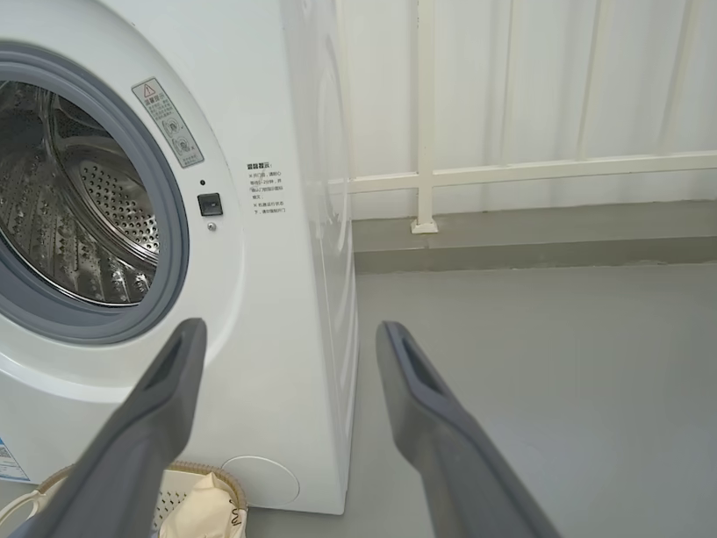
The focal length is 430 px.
Query: Next: point column 561, row 412 or point column 5, row 352, which is closer to the camera?
Result: point column 5, row 352
Query: depth from camera for point column 449, row 130
Result: 1136 mm
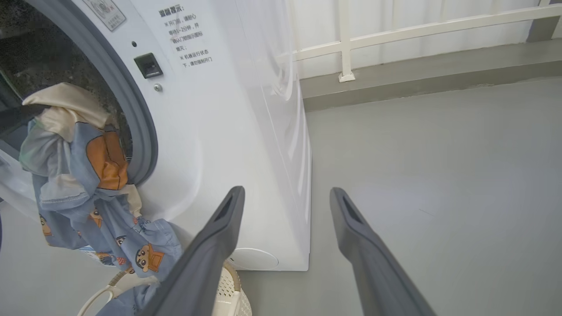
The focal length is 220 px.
Query: Next: point column 143, row 222 or point column 45, row 189, which is closer to the camera?
Result: point column 45, row 189
Query: depth from camera for point column 81, row 213
Result: 280 mm
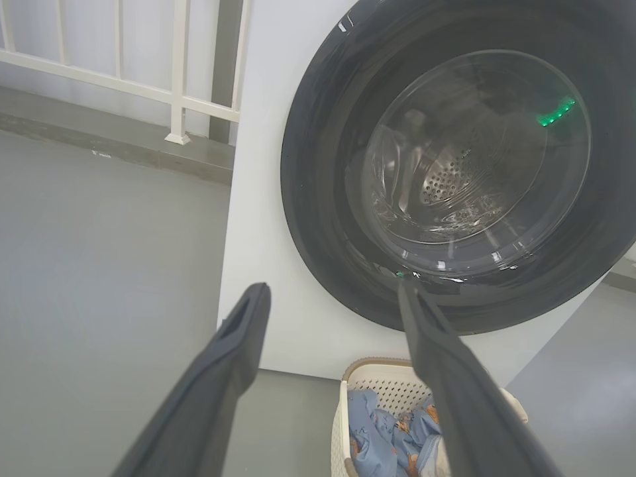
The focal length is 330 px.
Query: Next: point column 561, row 377 or point column 291, row 90, which is closer to the camera?
Result: point column 291, row 90
Query: depth from camera for point column 466, row 77
Result: 354 mm
